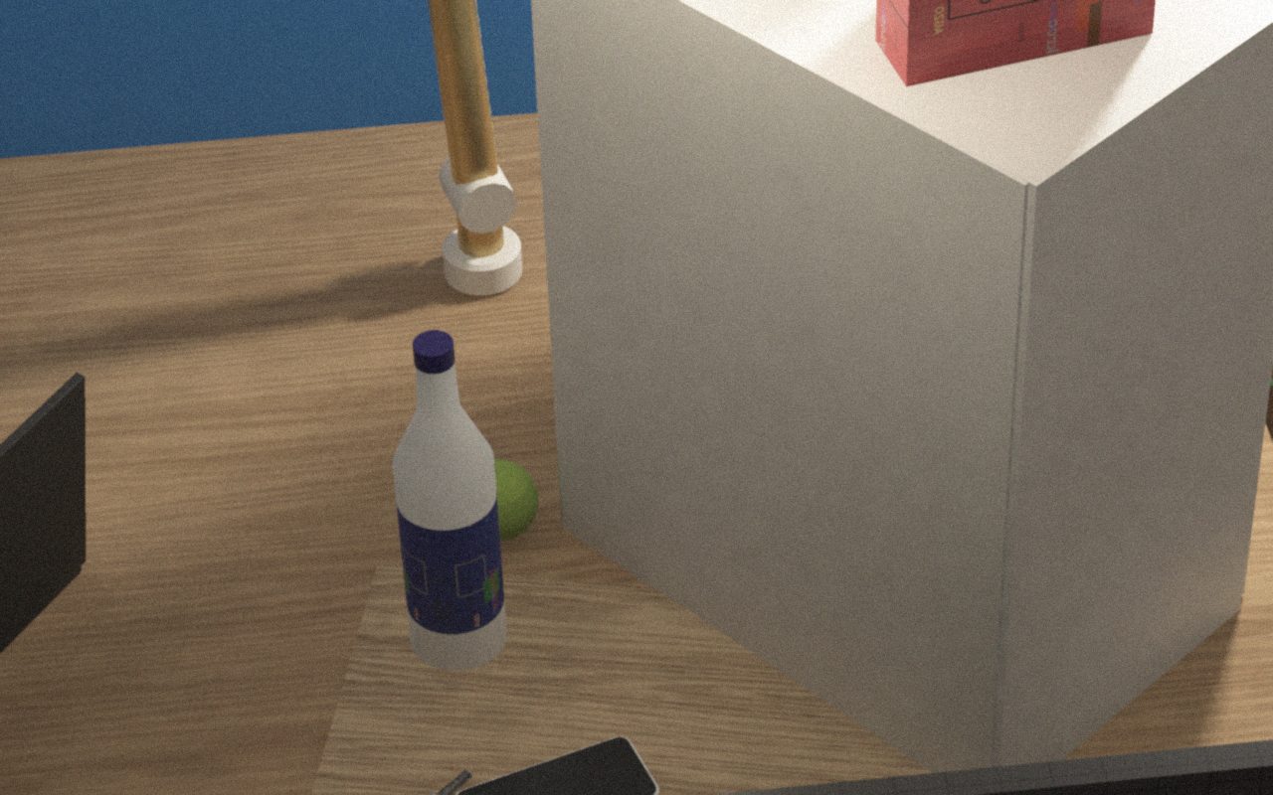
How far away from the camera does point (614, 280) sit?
8.244ft

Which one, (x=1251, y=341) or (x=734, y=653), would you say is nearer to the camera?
(x=1251, y=341)

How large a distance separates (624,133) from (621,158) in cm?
2.5

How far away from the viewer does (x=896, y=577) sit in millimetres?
2438

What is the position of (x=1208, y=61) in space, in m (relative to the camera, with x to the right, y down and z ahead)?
(0.375, -0.220, 2.214)

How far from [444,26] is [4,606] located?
600 millimetres

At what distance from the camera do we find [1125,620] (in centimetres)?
251.0

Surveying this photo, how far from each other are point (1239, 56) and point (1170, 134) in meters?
0.075

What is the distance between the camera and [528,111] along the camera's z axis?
125.10 inches

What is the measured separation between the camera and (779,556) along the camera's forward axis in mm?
2536

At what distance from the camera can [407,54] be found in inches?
122.85

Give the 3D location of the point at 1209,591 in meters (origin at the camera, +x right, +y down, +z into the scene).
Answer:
(0.440, 0.149, 2.598)

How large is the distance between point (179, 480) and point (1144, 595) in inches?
32.05

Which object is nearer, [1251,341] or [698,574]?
[1251,341]

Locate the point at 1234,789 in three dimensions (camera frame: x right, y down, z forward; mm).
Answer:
(352, 231, 1989)

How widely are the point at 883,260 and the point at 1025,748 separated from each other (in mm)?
432

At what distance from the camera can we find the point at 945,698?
2469mm

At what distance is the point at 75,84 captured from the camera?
10.182 ft

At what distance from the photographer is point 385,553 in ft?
8.963

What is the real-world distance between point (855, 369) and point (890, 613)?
0.708 feet

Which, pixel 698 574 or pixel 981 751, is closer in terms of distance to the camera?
pixel 981 751
